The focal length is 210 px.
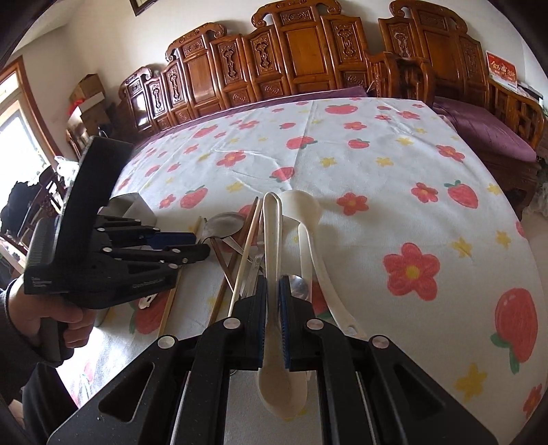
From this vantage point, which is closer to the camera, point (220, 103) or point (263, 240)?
point (263, 240)

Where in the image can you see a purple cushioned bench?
(486, 137)

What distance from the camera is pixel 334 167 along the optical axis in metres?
0.27

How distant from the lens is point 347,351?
0.06 meters

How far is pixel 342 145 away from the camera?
0.997 feet

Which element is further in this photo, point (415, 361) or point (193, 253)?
point (193, 253)

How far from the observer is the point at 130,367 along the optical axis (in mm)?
48

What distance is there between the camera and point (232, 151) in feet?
1.27

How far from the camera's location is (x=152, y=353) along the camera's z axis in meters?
0.06

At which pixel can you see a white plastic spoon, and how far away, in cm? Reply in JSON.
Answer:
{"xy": [274, 246], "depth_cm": 13.6}

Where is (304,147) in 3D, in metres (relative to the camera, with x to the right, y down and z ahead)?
(0.051, -0.136, 0.324)

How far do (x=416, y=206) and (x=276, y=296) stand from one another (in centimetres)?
18.3

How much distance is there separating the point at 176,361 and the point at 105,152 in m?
0.11

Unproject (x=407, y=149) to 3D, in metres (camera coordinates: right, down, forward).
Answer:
(0.208, -0.127, 0.261)

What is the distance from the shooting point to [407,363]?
0.169 ft

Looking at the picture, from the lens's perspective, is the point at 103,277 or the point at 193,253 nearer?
the point at 103,277

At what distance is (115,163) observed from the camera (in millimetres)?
91

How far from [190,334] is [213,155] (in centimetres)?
34.7

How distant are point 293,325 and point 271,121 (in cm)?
48.1
